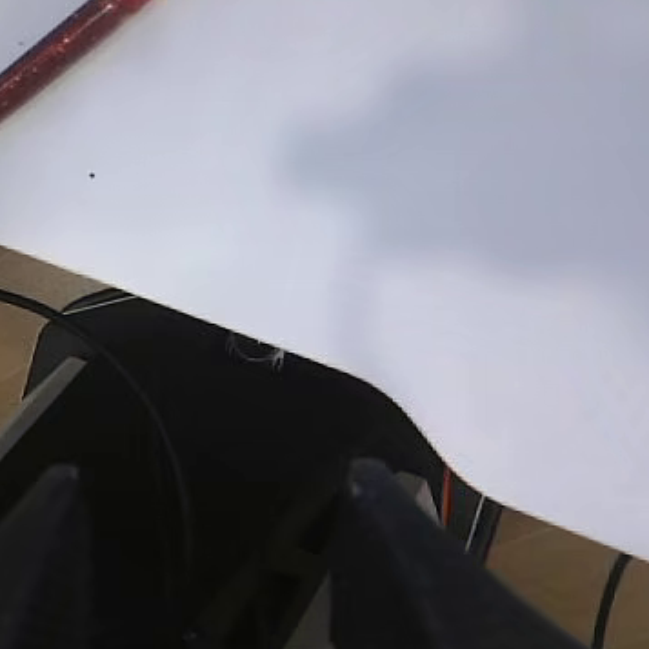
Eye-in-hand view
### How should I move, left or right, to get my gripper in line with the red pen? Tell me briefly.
Left, judging by the image.

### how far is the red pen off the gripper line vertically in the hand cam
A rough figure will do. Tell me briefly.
About 29 mm up.

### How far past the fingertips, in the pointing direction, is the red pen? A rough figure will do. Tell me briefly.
259 mm ahead.

